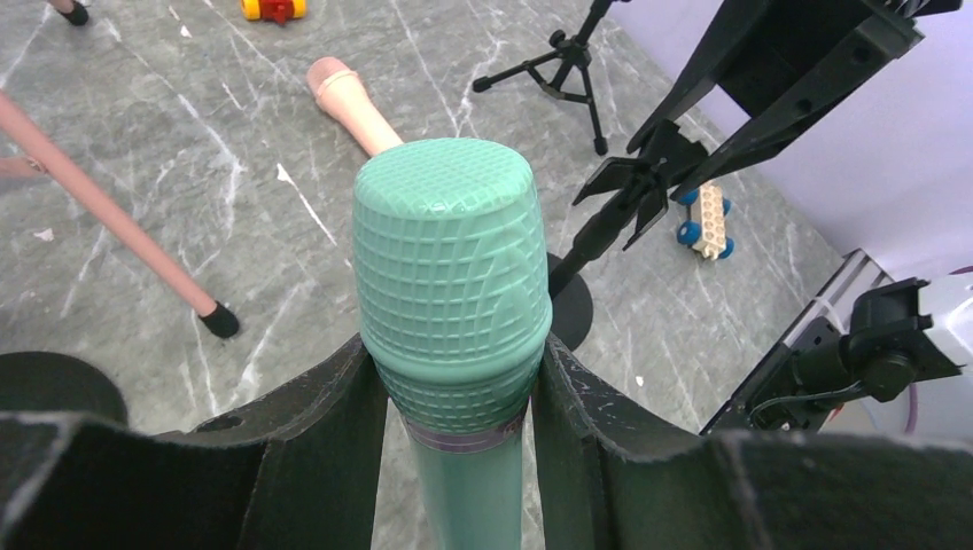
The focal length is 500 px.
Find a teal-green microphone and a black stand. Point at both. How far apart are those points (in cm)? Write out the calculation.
Teal-green microphone: at (451, 251), depth ≈ 9.0 cm
Black stand: at (569, 52), depth ≈ 56.4 cm
Gap in the image plane ≈ 27.4 cm
Depth gap = 56.4 − 9.0 = 47.4 cm
Straight-line distance = √(gap in the image plane² + depth gap²) = √(27.4² + 47.4²) = 54.7 cm
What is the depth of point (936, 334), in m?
0.398
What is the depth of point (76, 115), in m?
0.413
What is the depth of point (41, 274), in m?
0.349
